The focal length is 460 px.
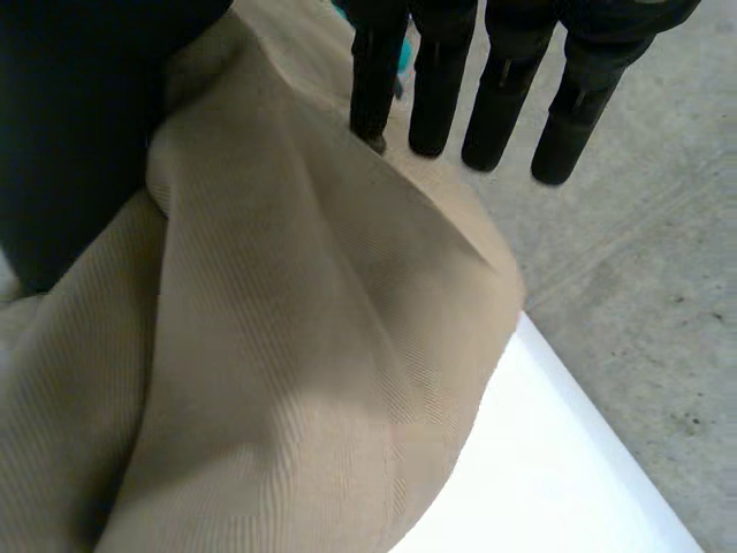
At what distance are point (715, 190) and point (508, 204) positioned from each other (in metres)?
0.25

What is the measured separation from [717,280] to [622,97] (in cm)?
27.1

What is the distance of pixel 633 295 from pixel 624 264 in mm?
41

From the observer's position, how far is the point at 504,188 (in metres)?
0.68

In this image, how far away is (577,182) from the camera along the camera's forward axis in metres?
0.62

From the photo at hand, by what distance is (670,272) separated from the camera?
53.3cm

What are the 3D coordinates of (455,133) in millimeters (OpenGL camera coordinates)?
(151, 232, -753)

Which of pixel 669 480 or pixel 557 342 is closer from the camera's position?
pixel 669 480

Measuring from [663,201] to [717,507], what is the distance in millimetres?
342

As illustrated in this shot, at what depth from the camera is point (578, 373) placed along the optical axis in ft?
1.86

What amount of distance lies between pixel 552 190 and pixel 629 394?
0.28 meters

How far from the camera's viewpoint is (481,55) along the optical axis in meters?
0.75

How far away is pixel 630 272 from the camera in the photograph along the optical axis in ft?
1.83

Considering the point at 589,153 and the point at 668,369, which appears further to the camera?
the point at 589,153

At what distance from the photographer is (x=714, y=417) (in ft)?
1.58

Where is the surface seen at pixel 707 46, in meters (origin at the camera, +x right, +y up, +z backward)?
(0.428, 0.282, -0.561)

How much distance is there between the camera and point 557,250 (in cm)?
61.5

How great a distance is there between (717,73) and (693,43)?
55mm

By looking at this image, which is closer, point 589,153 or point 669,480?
point 669,480

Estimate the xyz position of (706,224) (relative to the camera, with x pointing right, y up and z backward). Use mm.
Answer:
(398, 57, -523)

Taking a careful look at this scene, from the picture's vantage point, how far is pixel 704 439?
19.03 inches
